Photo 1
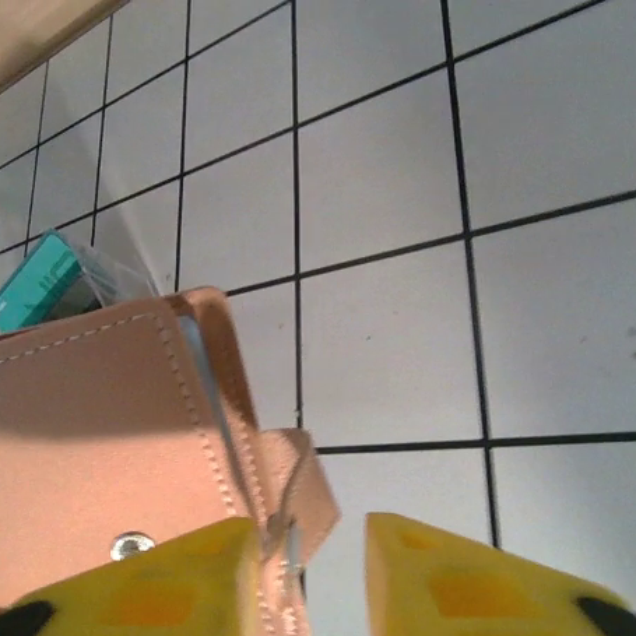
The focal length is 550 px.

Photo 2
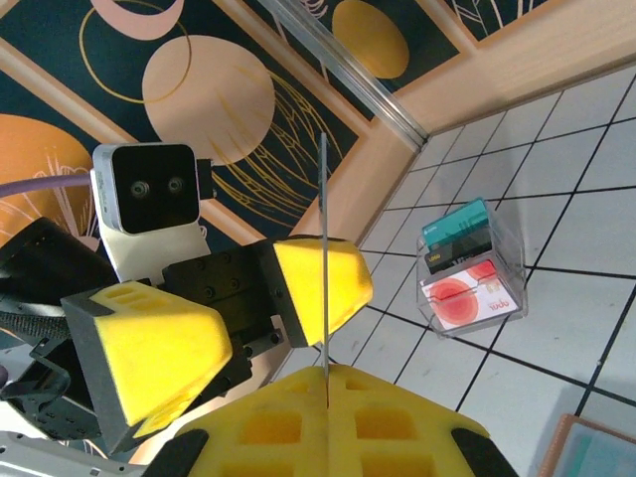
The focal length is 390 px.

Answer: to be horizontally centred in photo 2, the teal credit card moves left.
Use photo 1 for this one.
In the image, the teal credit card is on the left.
